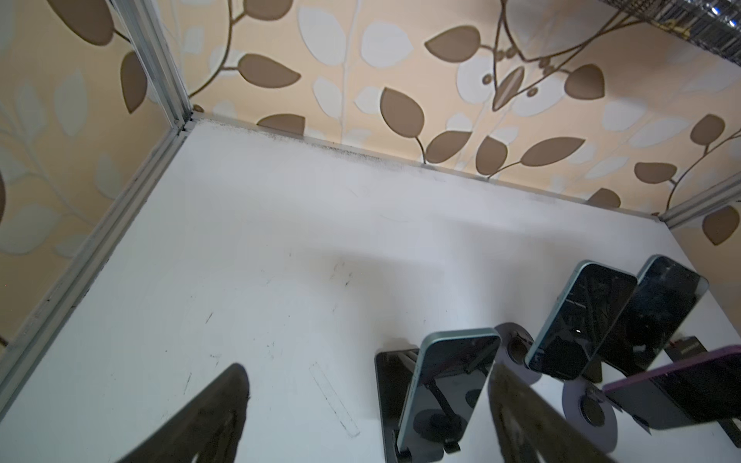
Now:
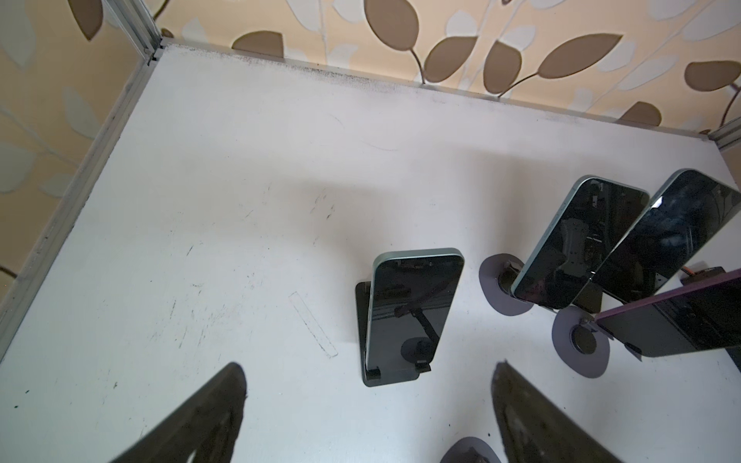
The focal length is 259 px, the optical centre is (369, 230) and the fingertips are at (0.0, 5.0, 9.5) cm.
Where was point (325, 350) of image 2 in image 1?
[347, 428]
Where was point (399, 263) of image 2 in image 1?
[444, 341]
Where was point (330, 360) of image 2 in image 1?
[352, 439]
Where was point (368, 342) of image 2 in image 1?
[405, 421]
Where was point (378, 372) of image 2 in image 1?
[408, 454]
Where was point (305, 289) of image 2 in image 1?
[326, 360]
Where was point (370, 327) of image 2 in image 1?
[408, 406]
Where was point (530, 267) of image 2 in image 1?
[542, 340]
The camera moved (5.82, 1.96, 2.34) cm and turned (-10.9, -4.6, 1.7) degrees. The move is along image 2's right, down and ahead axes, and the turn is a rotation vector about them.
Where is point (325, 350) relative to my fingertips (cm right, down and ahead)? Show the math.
Match in image 1: (347, 428)
Lens distortion: small
With the camera's turn undone = (347, 428) rotated by (10.9, 4.6, -1.7) degrees = (374, 359)
Disparity in x = 374 - 325 = 49 px
Pixels from centre = 374 - 369 = 5 px
Depth = (focal length * move right - pixels from centre * move ahead) / disparity = (259 * 5.82 - 5 * 2.34) / 49 = (1507.38 - 11.7) / 49 = 1495.68 / 49 = 30.5 cm
Right of the camera: about -5.2 cm
Down from the camera: about 13.3 cm
Offset = (right, down, depth) - fingertips = (-5.2, 13.3, 30.5) - (0.0, 5.0, 9.5) = (-5.2, 8.3, 21.0) cm
Would closing now pinch that exact spot? no
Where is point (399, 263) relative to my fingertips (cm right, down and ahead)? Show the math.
Match in image 1: (444, 341)
Lens distortion: small
With the camera's turn undone = (444, 341) rotated by (10.9, 4.6, -1.7) degrees = (464, 286)
Disparity in x = 464 - 399 = 65 px
Pixels from centre = 464 - 369 = 95 px
Depth = (focal length * move right - pixels from centre * move ahead) / disparity = (259 * 5.82 - 95 * 2.34) / 65 = (1507.38 - 222.3) / 65 = 1285.08 / 65 = 19.8 cm
Right of the camera = (x - centre x) * depth / focal length = (399 - 369) * 19.8 / 259 = 2.3 cm
Down from the camera = (y - centre y) * depth / focal length = (263 - 230) * 19.8 / 259 = 2.5 cm
Offset = (right, down, depth) - fingertips = (2.3, 2.5, 19.8) - (0.0, 5.0, 9.5) = (2.3, -2.5, 10.3) cm
Would closing now pinch that exact spot? no
